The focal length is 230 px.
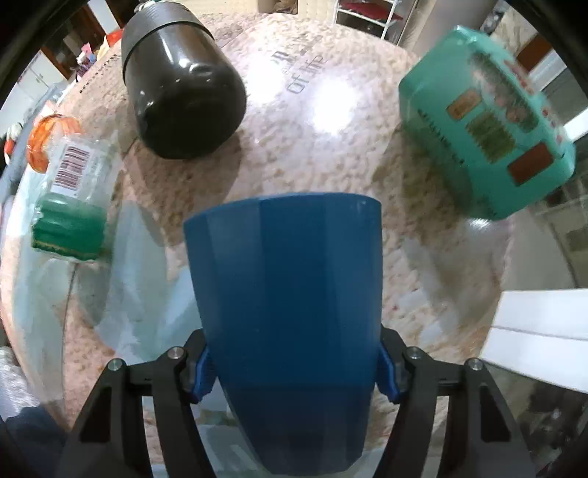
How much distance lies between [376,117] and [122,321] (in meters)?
0.243

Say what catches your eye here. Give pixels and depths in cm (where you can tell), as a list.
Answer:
- blue cup (290,313): 5.6 cm
- box (484,135)

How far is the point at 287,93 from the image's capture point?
14.4 centimetres

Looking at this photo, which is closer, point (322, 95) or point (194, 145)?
point (194, 145)

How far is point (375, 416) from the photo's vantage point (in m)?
0.117

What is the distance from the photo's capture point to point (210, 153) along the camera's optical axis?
0.446ft

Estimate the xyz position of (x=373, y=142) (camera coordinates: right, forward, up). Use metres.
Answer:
(0.054, 0.139, 0.075)

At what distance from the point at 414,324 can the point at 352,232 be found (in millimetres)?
104

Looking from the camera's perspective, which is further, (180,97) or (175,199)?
(175,199)

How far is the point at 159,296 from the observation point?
4.99 inches

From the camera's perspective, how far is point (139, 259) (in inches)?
5.10

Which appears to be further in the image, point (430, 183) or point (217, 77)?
point (430, 183)

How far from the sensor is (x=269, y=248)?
0.053 m

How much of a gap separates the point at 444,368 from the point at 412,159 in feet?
0.443

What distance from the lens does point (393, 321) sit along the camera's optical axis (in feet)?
0.410

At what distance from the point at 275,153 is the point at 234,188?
0.035 meters

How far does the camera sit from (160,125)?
0.088 metres

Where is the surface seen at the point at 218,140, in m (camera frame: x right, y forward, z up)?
(-0.048, 0.122, 0.067)
